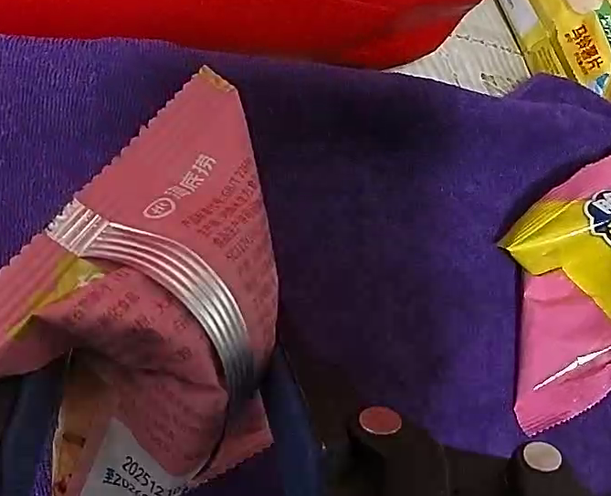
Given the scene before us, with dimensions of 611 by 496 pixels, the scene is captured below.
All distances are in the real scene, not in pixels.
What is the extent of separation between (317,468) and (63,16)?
150mm

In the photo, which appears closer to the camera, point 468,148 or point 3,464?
point 3,464

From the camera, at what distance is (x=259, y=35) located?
0.614ft

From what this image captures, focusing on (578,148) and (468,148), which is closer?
(468,148)

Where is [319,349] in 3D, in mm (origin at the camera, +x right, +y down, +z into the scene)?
(5, 33, 184)

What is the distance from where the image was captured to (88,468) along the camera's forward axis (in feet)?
0.331

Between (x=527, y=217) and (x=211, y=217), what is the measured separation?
0.543 ft

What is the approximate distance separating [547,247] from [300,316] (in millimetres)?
111

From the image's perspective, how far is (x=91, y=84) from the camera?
0.147m

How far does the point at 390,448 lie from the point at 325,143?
13.5cm

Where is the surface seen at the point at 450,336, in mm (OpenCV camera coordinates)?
(57, 35, 212)

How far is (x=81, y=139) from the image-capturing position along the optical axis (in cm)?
15.1

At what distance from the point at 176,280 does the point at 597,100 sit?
0.873 feet

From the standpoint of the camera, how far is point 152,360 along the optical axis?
9.9 cm

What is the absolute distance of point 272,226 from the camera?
18.9 cm

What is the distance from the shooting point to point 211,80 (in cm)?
13.2

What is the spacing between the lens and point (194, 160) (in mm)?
119

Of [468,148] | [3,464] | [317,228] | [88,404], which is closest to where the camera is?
[3,464]

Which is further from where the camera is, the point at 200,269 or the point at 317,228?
the point at 317,228

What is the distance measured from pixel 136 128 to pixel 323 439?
0.113 m

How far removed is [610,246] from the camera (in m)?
0.211

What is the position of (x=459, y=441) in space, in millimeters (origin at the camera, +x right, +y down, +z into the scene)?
(61, 73, 200)

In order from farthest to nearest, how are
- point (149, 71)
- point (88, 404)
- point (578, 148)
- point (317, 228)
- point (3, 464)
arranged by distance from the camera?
1. point (578, 148)
2. point (317, 228)
3. point (149, 71)
4. point (88, 404)
5. point (3, 464)
